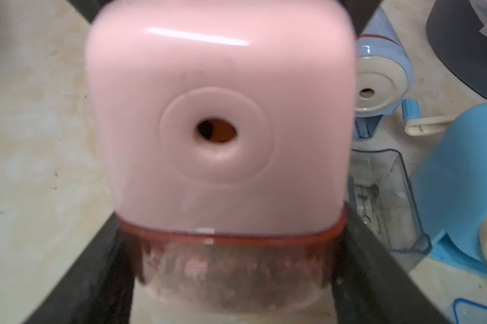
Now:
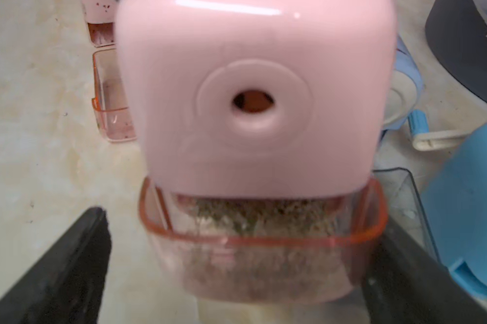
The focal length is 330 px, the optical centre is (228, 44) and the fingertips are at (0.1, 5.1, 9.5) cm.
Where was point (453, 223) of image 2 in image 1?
[438, 201]
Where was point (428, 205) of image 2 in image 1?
[416, 185]
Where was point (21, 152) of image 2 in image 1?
[46, 129]
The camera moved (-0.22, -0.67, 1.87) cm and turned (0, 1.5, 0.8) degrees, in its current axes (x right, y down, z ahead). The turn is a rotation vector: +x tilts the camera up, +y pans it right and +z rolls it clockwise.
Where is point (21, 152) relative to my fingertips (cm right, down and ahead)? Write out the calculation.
In image 1: (46, 129)
Lens distortion: small
Without the rotation = (46, 129) rotated by (0, -1.5, -0.8) degrees = (36, 133)
Shift in y = 133 - 152 = -19 px
Pixels from centre = 133 - 44 = 89 px
Depth = (focal length * move down - pixels from centre * move ahead) / shift = (330 * (-0.67) - 89 * 1.87) / (-19) = (-221.1 - 166.43) / (-19) = -387.53 / (-19) = 20.4 cm
Right of the camera: about -12.9 cm
Down from the camera: about 6.3 cm
From the fingertips = (right, down, depth) - fingertips = (-12.9, 6.3, 20.4) - (0.1, 5.1, 9.5) = (-13.0, 1.2, 10.9) cm
Between the fingers? no
